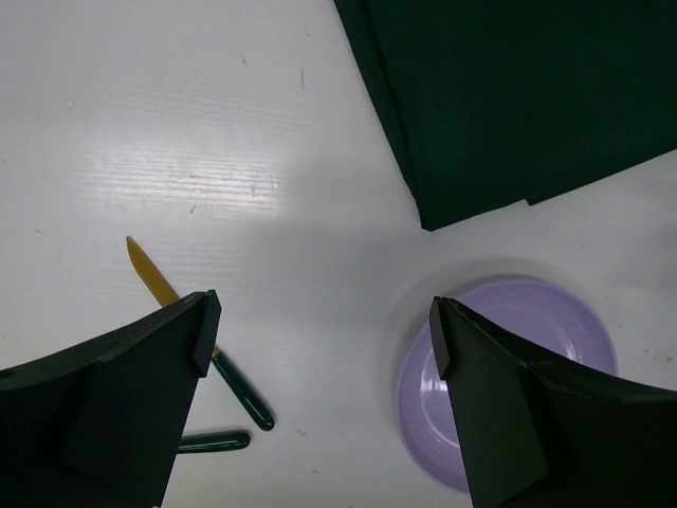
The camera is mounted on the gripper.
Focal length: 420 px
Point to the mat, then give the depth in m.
<530, 94>, 0.328 m
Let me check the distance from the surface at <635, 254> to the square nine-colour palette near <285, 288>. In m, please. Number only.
no square nine-colour palette visible
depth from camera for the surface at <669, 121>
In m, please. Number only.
0.339
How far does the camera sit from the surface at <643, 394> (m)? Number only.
0.065
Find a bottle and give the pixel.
no bottle visible
